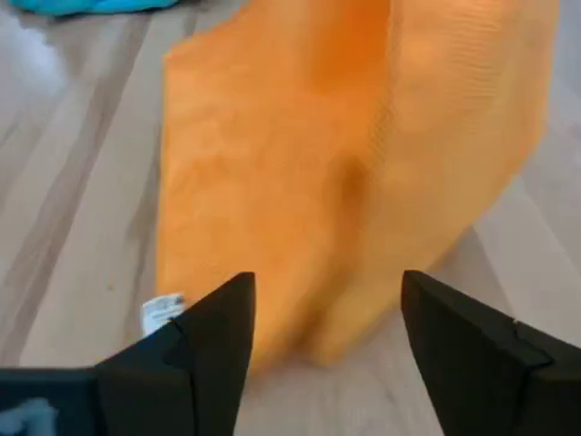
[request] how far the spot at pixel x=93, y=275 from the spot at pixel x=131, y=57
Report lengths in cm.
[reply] Just about 23.5 centimetres.
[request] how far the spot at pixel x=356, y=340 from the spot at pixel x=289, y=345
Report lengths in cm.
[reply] Just about 3.2 centimetres.
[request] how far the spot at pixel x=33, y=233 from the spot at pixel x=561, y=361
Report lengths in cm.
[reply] Just about 25.0 centimetres.
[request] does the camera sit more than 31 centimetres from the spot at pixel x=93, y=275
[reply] no
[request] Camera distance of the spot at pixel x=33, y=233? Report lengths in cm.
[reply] The camera is 22.3 centimetres from the spot at pixel x=33, y=233.
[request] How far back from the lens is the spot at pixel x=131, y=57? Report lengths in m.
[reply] 0.355 metres.
